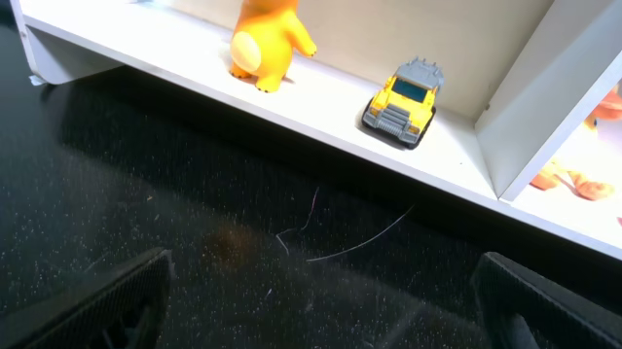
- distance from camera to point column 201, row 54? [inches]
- Approx. 14.8 inches
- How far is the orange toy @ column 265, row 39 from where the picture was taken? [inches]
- Approx. 12.0 inches
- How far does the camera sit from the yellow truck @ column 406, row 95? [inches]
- Approx. 11.8 inches
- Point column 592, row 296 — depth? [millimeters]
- Approx. 357 millimeters
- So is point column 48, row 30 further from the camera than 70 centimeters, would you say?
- No
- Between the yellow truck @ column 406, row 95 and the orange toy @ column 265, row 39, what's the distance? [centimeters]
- Approx. 14.6 centimeters
